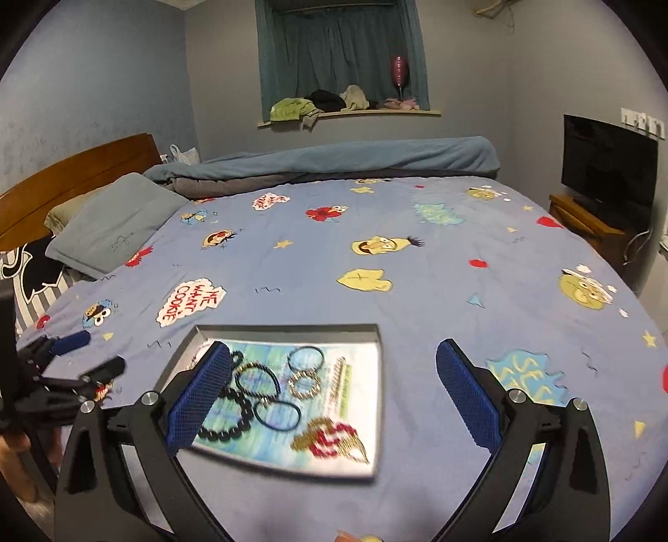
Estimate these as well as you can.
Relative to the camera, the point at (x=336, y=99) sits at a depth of 195 cm.
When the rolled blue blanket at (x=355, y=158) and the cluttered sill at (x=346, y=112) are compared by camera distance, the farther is the cluttered sill.
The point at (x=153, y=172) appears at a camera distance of 116 cm.
